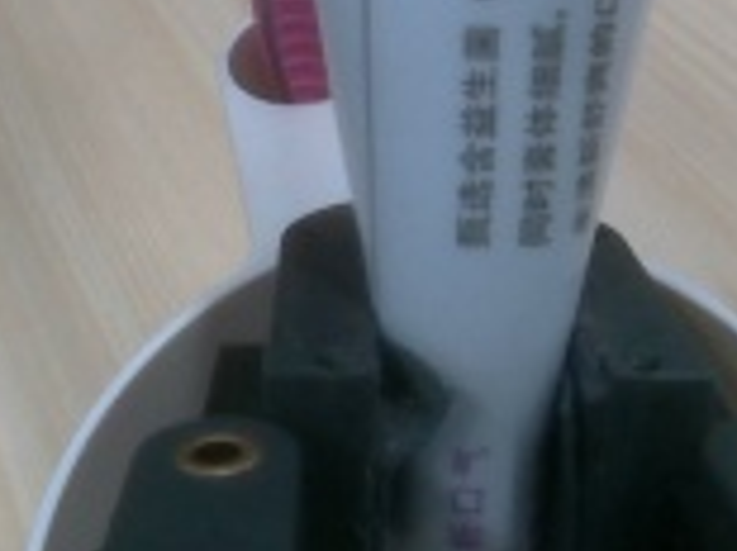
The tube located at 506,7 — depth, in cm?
The tube located at 506,7 appears at a camera distance of 5.9 cm.
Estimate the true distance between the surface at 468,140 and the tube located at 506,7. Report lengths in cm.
The 3D distance between the surface at 468,140 and the tube located at 506,7 comes to 0.9 cm.
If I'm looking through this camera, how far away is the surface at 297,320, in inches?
The surface at 297,320 is at a depth of 3.0 in.
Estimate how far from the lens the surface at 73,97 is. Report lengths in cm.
The distance from the camera to the surface at 73,97 is 27.7 cm.
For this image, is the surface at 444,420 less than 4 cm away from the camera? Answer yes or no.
no
